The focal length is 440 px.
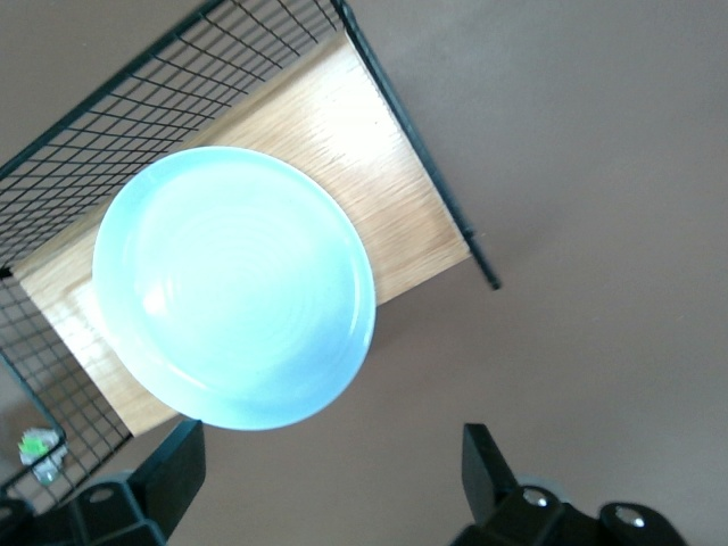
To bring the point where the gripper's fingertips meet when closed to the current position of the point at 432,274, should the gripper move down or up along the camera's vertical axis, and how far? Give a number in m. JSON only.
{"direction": "up", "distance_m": 0.060}

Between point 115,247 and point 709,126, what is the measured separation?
482mm

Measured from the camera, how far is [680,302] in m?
0.41

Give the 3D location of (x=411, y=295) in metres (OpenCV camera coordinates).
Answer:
(0.045, 0.021, 0.449)

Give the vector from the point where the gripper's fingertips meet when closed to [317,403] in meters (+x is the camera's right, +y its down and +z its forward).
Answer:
(-0.021, 0.025, 0.126)

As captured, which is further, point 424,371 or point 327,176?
point 424,371

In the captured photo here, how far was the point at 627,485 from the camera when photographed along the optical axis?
1.530ft

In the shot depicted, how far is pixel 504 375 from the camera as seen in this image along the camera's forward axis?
456 millimetres

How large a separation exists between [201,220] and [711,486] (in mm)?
557

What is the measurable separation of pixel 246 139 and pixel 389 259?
0.375ft

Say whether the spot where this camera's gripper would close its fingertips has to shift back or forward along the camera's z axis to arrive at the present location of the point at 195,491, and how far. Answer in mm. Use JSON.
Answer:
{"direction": "back", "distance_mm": 22}

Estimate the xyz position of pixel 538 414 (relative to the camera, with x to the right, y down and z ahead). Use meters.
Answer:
(0.181, 0.147, 0.461)

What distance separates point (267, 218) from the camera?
27.7 centimetres

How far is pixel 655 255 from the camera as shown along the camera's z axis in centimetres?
40.9

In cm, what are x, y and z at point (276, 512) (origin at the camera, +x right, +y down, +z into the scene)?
(-11.0, 29.2, 53.7)

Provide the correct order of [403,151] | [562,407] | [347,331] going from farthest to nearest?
[562,407], [347,331], [403,151]

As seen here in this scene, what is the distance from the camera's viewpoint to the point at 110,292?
0.956ft

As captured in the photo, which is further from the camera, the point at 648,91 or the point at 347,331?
the point at 648,91

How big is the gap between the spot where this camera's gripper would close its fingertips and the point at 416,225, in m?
0.14

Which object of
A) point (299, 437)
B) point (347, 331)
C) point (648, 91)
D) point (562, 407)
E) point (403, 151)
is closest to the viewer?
point (403, 151)

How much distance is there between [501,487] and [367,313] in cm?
17.2

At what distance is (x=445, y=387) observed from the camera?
1.536 ft

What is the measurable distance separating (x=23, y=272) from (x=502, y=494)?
355 mm

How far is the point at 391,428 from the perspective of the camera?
19.23 inches

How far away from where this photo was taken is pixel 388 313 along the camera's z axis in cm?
45.7

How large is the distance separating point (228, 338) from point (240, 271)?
0.05m

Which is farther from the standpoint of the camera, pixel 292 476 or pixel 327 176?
pixel 292 476
